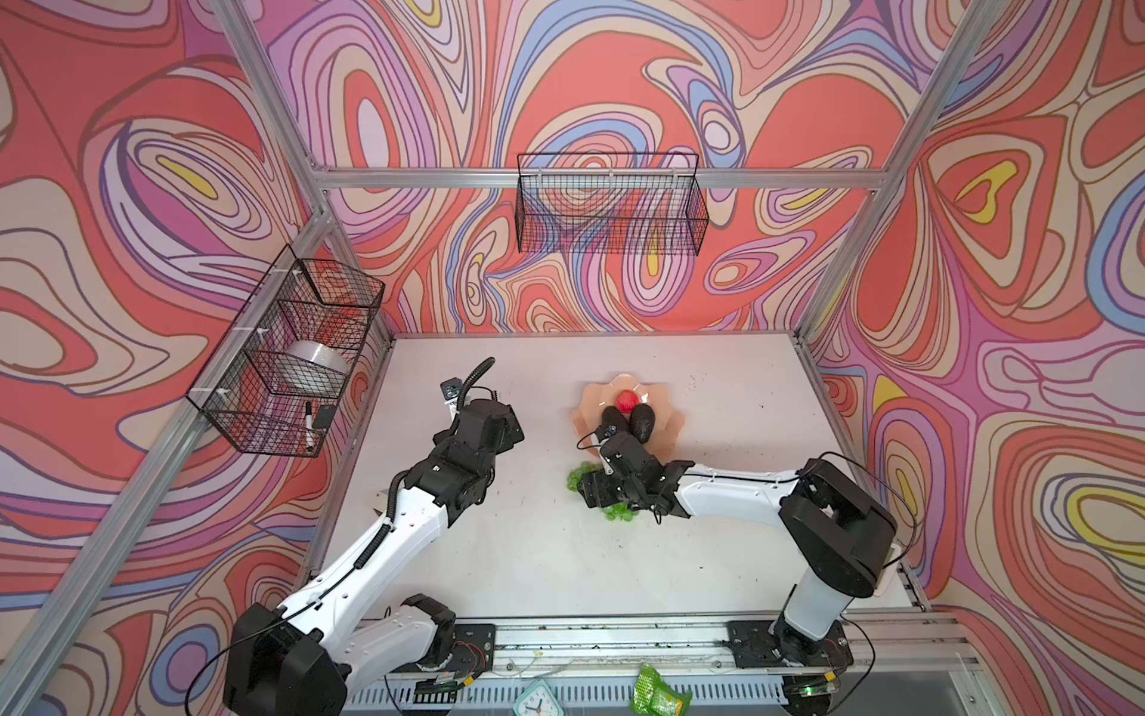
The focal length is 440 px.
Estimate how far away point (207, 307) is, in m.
0.67
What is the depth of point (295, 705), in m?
0.38
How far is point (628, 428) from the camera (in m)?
1.00
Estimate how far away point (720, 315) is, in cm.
125.2
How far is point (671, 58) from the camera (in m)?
0.79
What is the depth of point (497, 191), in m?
0.97
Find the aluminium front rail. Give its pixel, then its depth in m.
(940, 645), 0.770 m
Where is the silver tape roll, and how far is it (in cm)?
(315, 365), 71.1 cm
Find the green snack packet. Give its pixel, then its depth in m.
(652, 695), 0.701 m
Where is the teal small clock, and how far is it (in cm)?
(538, 700), 68.4 cm
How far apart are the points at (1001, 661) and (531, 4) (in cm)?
132.3
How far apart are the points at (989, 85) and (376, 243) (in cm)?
121.2
